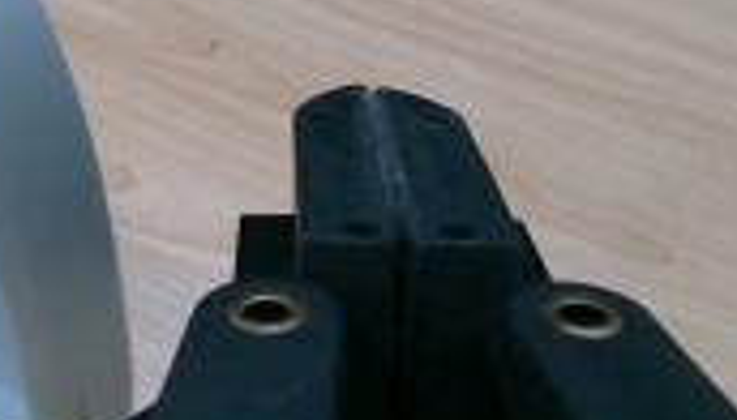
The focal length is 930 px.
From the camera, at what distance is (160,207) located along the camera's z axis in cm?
27.6

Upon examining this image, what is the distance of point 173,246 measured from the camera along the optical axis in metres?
0.266

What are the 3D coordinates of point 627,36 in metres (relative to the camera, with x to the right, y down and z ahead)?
(0.092, -0.063, 0.338)

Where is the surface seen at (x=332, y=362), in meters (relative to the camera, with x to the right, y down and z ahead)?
(-0.003, 0.011, 0.069)

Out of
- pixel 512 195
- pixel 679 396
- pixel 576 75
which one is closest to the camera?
pixel 679 396

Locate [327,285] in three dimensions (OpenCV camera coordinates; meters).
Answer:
(-0.004, 0.006, 0.081)

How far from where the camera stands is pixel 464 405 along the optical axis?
0.270 feet

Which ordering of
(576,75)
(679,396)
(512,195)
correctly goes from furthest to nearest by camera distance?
(576,75)
(512,195)
(679,396)

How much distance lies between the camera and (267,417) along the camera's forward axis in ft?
0.205

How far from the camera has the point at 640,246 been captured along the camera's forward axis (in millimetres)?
273

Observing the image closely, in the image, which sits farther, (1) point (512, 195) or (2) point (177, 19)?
(2) point (177, 19)

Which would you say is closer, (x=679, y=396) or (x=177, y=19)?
(x=679, y=396)

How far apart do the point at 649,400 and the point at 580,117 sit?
252mm

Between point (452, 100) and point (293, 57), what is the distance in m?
0.058

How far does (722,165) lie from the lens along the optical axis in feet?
0.971

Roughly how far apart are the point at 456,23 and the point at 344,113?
0.238m

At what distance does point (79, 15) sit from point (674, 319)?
0.230m

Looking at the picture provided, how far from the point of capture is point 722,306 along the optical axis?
0.852ft

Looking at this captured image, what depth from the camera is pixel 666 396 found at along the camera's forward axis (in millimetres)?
66

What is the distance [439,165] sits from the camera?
94 millimetres

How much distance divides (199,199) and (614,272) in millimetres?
121

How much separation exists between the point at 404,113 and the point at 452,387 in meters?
0.039
